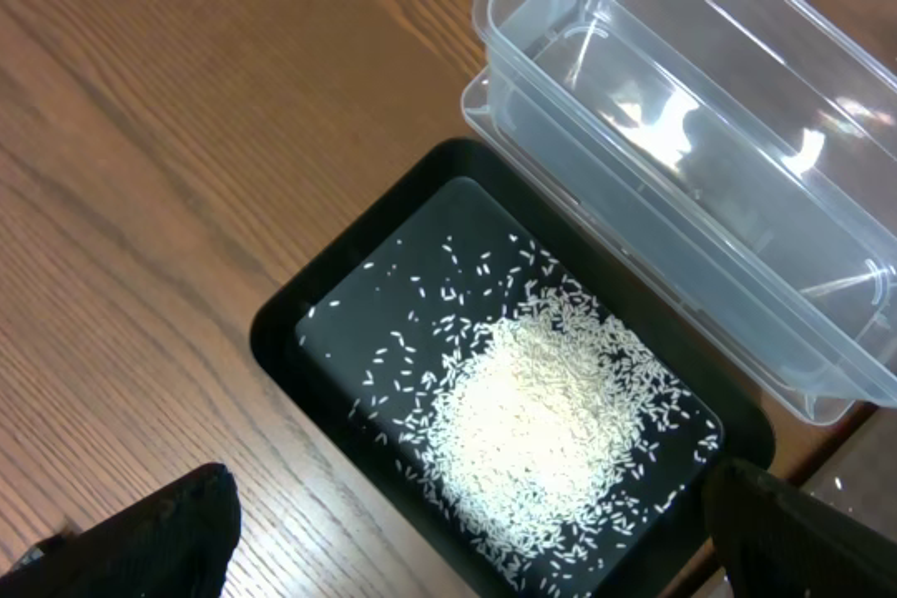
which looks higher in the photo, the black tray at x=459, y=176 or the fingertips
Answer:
the black tray at x=459, y=176
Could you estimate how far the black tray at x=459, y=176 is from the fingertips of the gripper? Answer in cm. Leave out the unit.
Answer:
29.0
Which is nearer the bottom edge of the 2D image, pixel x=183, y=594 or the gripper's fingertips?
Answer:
pixel x=183, y=594
